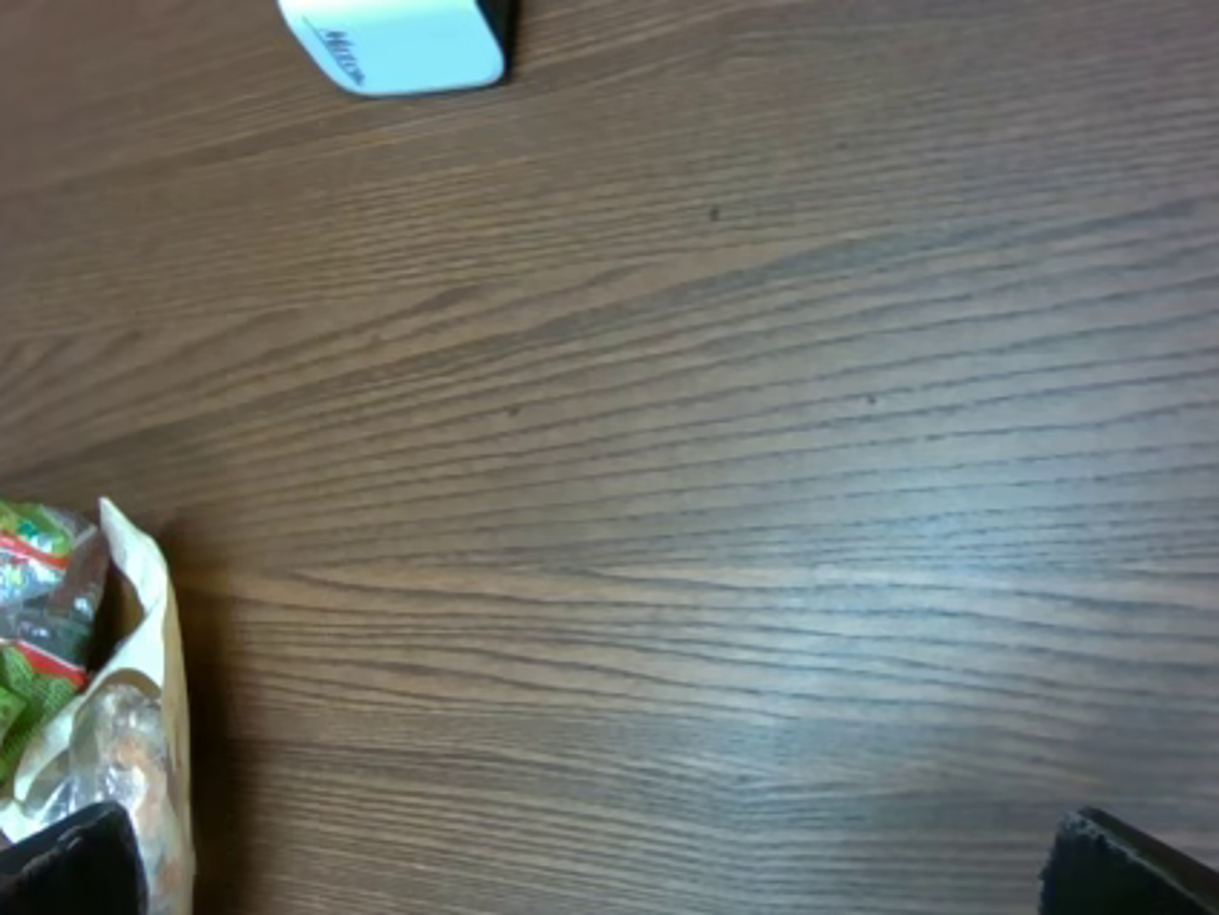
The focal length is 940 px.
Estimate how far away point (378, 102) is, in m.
0.43
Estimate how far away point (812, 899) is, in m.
0.32
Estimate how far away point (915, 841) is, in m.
0.30
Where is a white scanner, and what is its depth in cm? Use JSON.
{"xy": [395, 47], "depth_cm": 39.0}
